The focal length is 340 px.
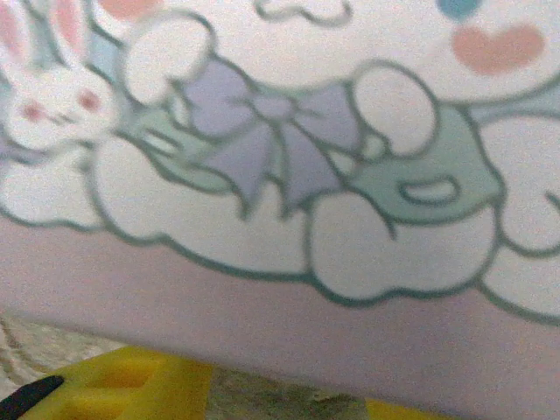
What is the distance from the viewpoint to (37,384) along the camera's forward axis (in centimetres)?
6.3

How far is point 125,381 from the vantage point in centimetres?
7.3

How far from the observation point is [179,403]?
0.228 feet

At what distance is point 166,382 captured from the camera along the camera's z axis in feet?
0.210

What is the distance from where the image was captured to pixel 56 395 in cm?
5.9

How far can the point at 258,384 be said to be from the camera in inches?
4.02

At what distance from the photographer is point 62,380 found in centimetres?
6.4

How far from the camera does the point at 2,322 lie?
11.1 cm
